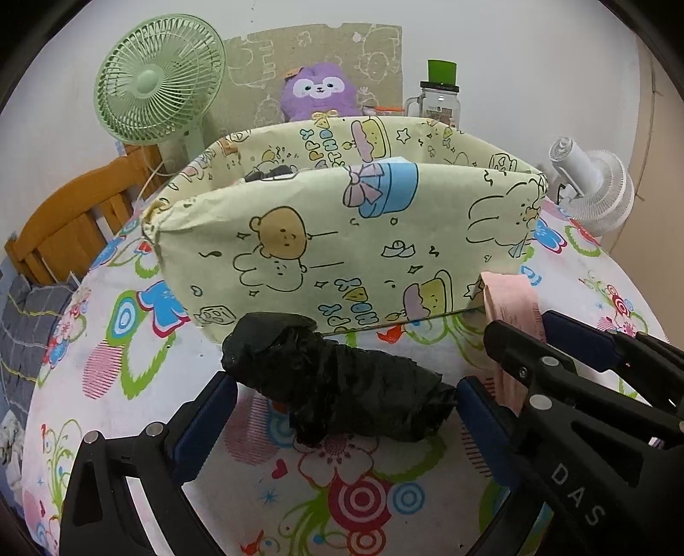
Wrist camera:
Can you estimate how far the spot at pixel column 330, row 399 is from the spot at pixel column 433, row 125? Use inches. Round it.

9 inches

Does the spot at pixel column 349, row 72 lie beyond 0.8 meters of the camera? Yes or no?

No

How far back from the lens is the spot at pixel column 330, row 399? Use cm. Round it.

11 centimeters

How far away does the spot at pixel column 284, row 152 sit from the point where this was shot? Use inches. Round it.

8 inches

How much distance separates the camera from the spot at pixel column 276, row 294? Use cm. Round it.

12 centimeters

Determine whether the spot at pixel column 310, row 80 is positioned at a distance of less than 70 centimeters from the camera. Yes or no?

Yes

